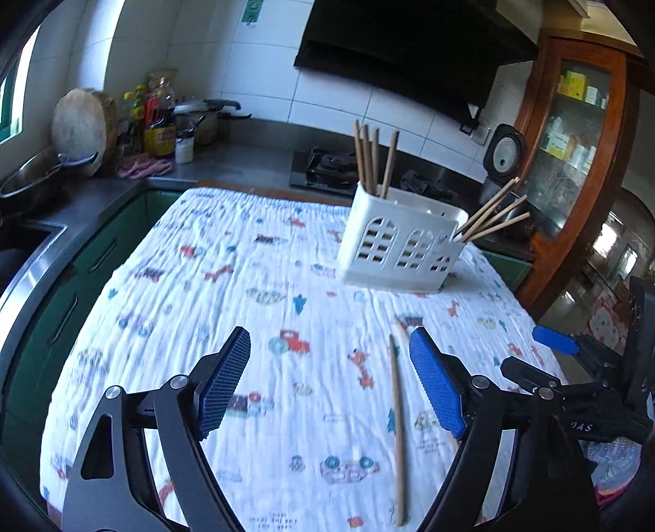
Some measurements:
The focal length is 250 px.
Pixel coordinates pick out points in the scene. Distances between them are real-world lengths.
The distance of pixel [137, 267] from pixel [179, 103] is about 828mm.
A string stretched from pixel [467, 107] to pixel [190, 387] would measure 1377mm.
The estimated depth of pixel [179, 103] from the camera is 710mm.
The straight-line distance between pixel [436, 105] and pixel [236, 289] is 1146mm.
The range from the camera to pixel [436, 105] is 917mm.
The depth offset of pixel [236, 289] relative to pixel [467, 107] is -602mm.
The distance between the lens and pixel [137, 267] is 288mm.
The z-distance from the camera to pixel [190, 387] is 68mm.
